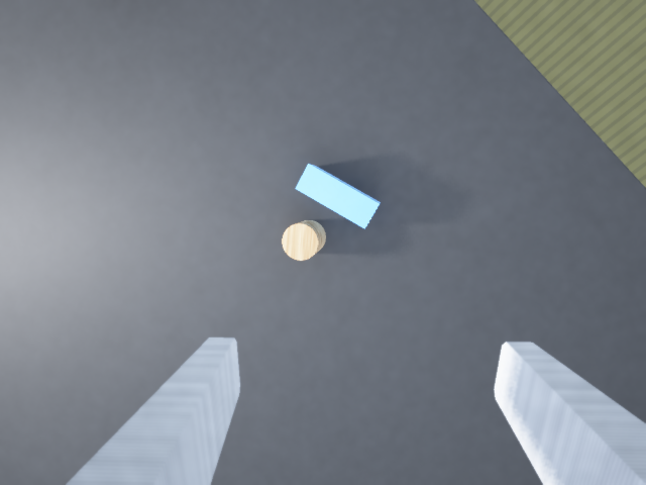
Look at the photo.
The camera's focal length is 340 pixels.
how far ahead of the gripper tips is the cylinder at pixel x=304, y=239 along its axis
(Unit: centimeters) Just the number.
23.1
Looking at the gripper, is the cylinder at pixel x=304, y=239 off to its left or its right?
left
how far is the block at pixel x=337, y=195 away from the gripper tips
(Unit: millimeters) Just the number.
235
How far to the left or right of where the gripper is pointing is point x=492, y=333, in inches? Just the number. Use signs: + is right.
6.0
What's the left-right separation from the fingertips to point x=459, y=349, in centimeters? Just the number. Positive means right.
12.2
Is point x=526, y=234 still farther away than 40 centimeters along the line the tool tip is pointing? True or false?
False
